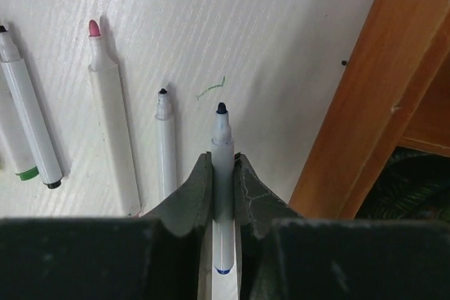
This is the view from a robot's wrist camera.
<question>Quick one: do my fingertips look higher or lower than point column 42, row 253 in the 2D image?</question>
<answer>higher</answer>
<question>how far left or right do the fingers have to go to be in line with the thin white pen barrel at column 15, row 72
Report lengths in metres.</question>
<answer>left by 0.093 metres</answer>
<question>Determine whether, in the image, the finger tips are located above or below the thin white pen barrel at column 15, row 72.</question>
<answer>below</answer>
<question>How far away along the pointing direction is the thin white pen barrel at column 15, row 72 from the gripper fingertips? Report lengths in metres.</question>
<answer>approximately 0.025 metres</answer>
